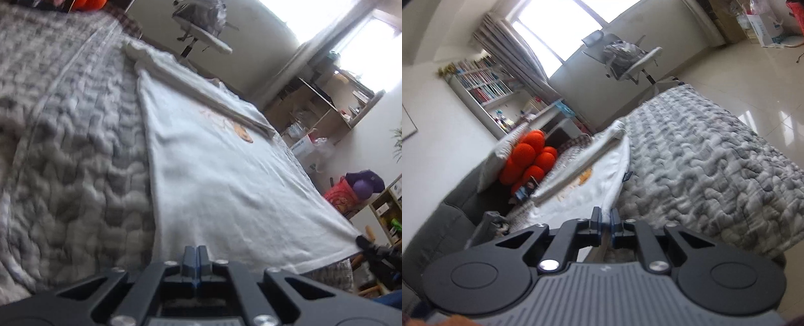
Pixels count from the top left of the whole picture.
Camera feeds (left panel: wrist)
Which lies at the greater depth: the grey quilted bedspread at pixel (x=67, y=160) or the white T-shirt at pixel (x=213, y=173)?
a: the white T-shirt
b: the grey quilted bedspread

a: the white T-shirt

How far is the spot at pixel (x=174, y=81) from me, looking through this camera?
a: 65.0 cm
b: 38.8 cm

b: 38.8 cm

How far are the grey quilted bedspread at pixel (x=67, y=160) and the white T-shirt at pixel (x=213, y=173) from each other?
a: 15.6 cm
b: 62.3 cm
c: 31.2 cm

a: 15.6 cm

How far back from the lens is the spot at pixel (x=337, y=160)?
a: 32.1 cm
b: 207.4 cm
c: 59.8 cm
d: 111.3 cm

b: 207.4 cm

which is nearer, the spot at pixel (x=169, y=48) or the spot at pixel (x=122, y=248)
a: the spot at pixel (x=169, y=48)
b: the spot at pixel (x=122, y=248)

b: the spot at pixel (x=122, y=248)

I'd like the distance from the camera to the spot at pixel (x=349, y=215).
a: 170.1 cm
b: 267.6 cm
c: 68.8 cm
d: 108.2 cm

a: 170.1 cm

How much distance separates the camera from the spot at pixel (x=101, y=58)?
a: 89.8 cm
b: 32.7 cm
c: 54.2 cm

b: 32.7 cm

